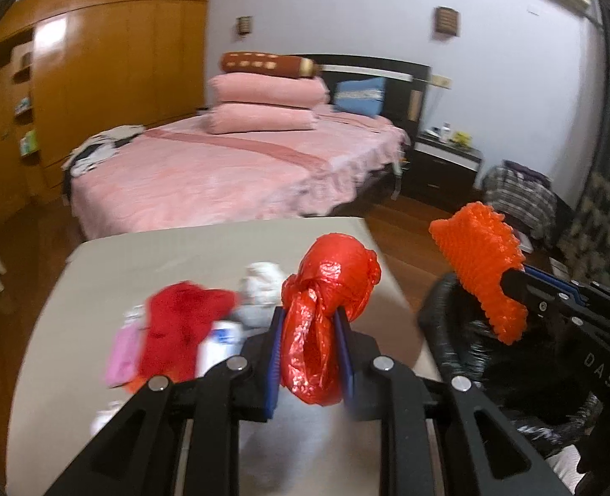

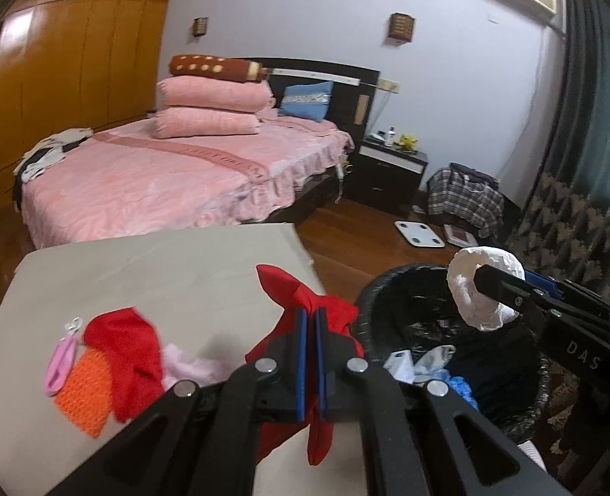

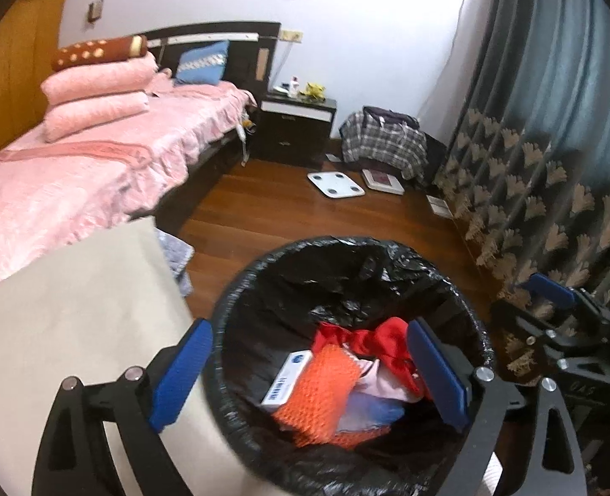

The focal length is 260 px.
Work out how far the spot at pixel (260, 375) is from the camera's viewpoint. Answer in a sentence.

The camera is separated from the spot at pixel (260, 375) by 281mm.

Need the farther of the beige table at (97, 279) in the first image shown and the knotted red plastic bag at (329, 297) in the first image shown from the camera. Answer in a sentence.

Of the beige table at (97, 279) in the first image shown and the knotted red plastic bag at (329, 297) in the first image shown, the more distant from the viewpoint is the beige table.

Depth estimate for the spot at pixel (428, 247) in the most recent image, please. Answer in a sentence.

The spot at pixel (428, 247) in the most recent image sits 1323mm from the camera.

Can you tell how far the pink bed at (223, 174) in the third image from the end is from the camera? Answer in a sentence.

The camera depth at the pink bed at (223, 174) in the third image from the end is 799mm.

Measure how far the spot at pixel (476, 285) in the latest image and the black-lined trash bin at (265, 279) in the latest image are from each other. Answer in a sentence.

Going straight from the spot at pixel (476, 285) in the latest image to the black-lined trash bin at (265, 279) in the latest image covers 1285mm.

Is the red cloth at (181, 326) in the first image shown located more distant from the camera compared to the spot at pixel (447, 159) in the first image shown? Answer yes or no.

No

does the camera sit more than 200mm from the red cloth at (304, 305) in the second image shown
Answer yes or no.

No

